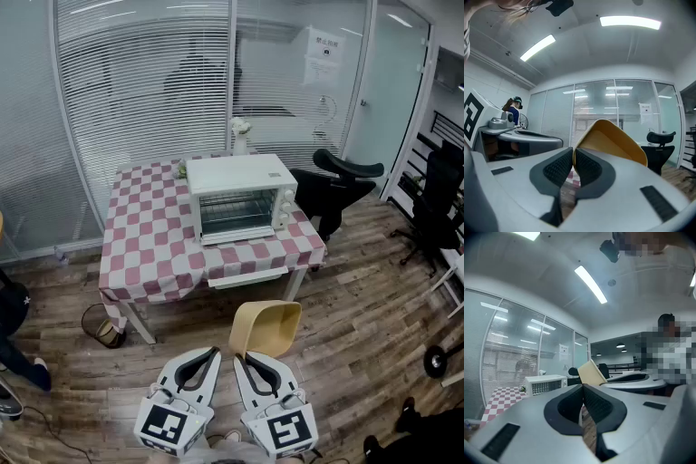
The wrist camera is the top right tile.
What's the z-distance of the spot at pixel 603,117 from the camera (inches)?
58.4 in.
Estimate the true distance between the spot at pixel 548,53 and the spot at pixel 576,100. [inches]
Looks like 80.1 in.
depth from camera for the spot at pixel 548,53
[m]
Somewhere near 1.714 m.
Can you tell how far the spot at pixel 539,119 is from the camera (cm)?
Estimated at 211.5 cm.
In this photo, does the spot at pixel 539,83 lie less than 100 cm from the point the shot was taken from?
no
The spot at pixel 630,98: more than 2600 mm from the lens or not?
no
